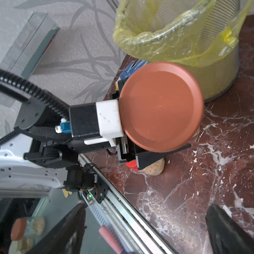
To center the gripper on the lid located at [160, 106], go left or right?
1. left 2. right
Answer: 2
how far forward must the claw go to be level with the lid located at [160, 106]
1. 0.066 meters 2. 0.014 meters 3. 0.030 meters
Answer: 1
